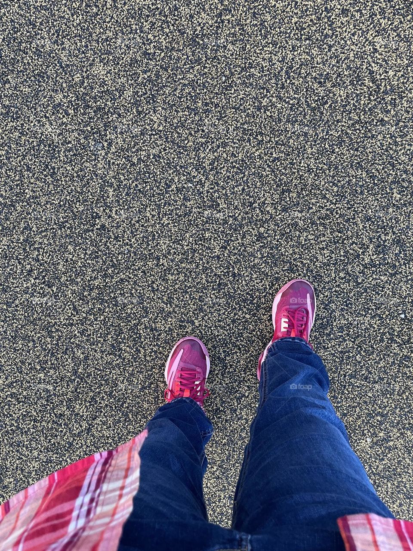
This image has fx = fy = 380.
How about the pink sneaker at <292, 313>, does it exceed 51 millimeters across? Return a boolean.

True

